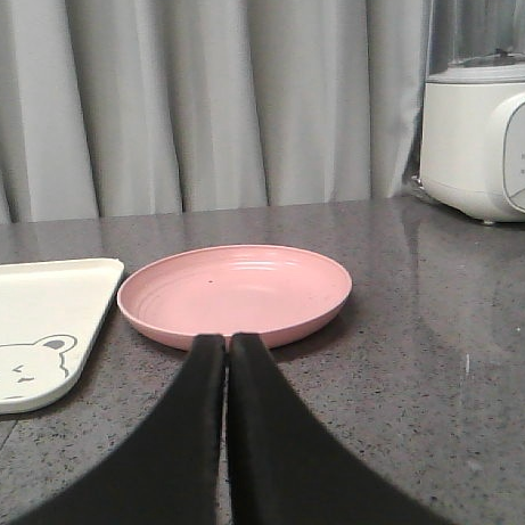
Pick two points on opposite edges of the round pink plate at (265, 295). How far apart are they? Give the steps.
Actual span ≈ 19.2 cm
Opposite edges: (117, 299), (348, 293)
Apparent span = √((348 - 117)² + (299 - 293)²) = 231 px
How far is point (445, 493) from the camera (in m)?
0.281
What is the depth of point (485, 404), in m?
0.347
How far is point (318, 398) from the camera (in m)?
0.366
